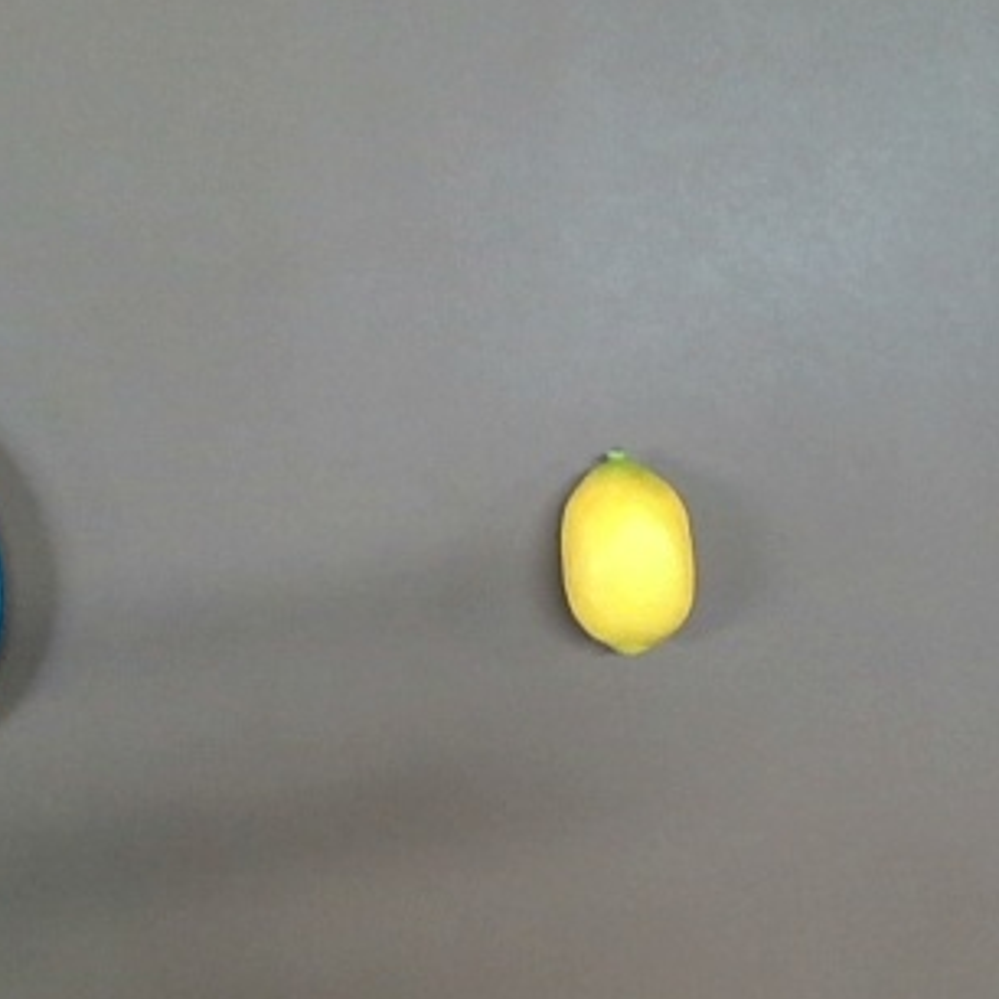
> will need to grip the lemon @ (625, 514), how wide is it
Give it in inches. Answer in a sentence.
Edge to edge, the lemon @ (625, 514) spans 2.3 inches.
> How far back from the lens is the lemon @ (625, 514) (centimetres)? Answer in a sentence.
The camera sees the lemon @ (625, 514) at a depth of 56.5 centimetres.
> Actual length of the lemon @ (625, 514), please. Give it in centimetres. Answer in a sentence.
In real life, the lemon @ (625, 514) is about 9.1 centimetres long.
